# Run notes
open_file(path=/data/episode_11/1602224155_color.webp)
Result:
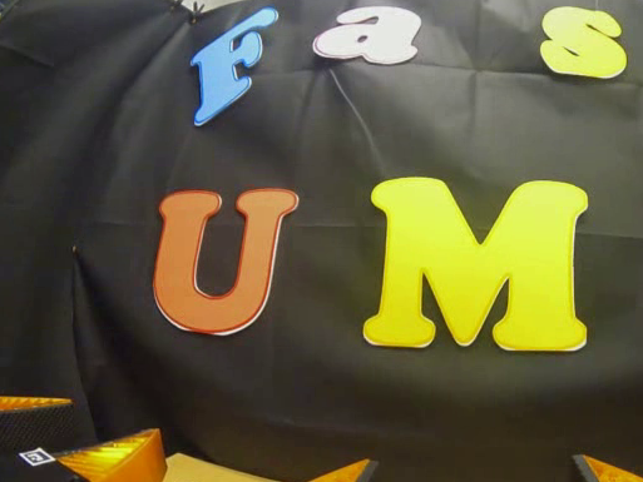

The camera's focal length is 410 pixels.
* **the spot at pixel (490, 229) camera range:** 575 mm.
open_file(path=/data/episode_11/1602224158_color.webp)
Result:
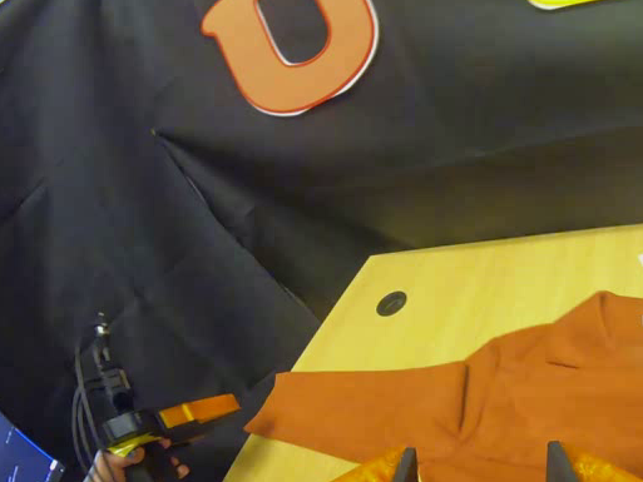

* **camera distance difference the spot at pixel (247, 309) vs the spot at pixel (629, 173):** 508 mm.
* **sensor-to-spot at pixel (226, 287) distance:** 858 mm.
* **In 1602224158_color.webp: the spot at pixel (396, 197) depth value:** 615 mm.
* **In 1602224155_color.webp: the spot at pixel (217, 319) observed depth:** 703 mm.
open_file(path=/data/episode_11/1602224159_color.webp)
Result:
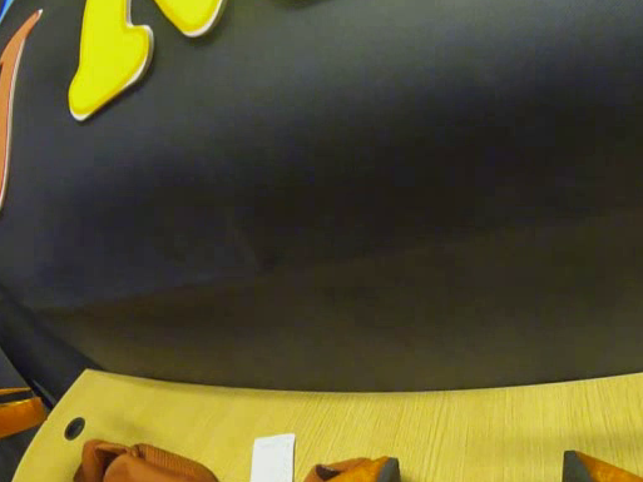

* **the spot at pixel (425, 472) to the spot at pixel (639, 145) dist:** 292 mm.
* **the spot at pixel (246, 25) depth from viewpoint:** 199 mm.
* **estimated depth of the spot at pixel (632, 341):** 220 mm.
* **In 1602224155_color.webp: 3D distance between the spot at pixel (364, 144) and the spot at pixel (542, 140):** 307 mm.
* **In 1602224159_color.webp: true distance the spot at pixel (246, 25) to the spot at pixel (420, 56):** 105 mm.
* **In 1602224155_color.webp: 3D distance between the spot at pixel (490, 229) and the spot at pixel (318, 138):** 358 mm.
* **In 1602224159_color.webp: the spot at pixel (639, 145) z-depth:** 152 mm.
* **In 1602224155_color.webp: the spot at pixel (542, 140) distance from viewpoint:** 594 mm.
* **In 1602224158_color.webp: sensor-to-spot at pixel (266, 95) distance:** 578 mm.
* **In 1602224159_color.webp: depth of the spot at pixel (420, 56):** 175 mm.
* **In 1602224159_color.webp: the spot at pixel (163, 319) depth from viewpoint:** 375 mm.
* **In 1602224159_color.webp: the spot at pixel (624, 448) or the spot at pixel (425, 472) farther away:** The spot at pixel (425, 472).
